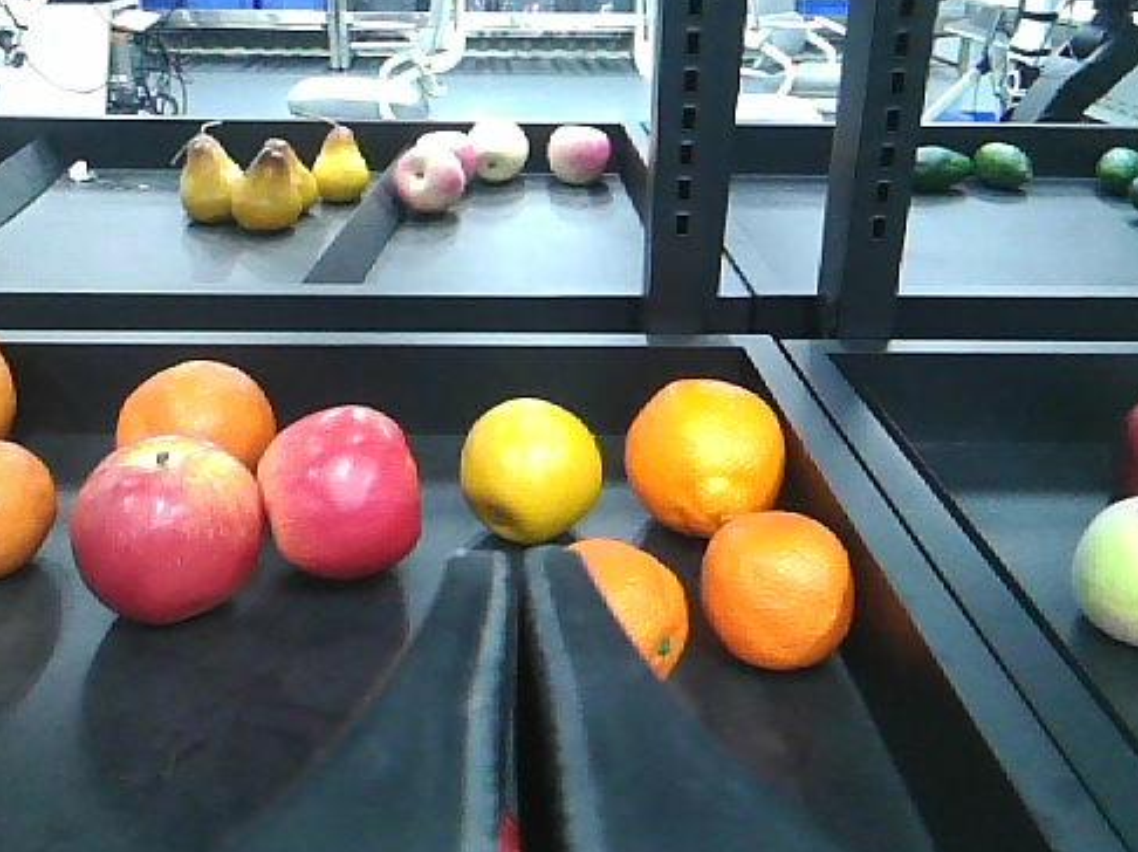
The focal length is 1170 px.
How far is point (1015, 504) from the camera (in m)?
0.731
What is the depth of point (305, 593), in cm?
63.1
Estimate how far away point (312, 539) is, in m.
0.596
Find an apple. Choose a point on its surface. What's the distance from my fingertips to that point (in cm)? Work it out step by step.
Where the fingertips would meet: at (507, 644), depth: about 12.0 cm
Apple: at (167, 518), depth: about 57.0 cm
Forward = object depth - fingertip depth = 57.0 - 12.0 = 45.0 cm
Right of the fingertips: about -16.5 cm
Down from the fingertips: about 5.0 cm
Straight-line distance = sqrt(forward^2 + right^2 + down^2) = sqrt(45.0^2 + (-16.5)^2 + 5.0^2) = 48.2 cm
